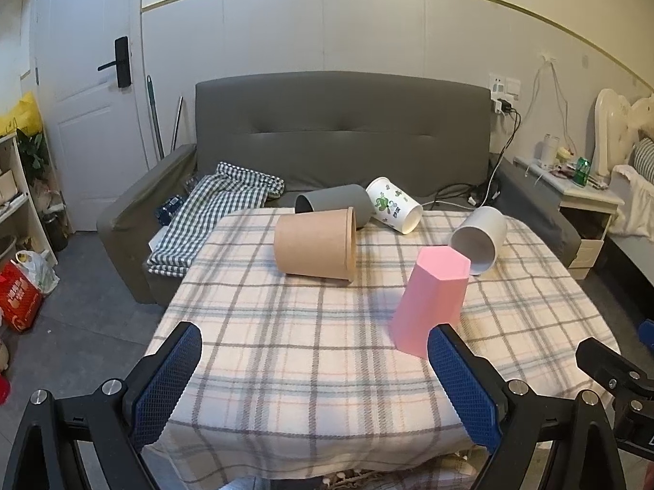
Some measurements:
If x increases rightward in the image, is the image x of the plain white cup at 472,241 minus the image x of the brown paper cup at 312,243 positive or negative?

Positive

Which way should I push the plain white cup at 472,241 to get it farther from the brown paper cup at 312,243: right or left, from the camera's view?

Right

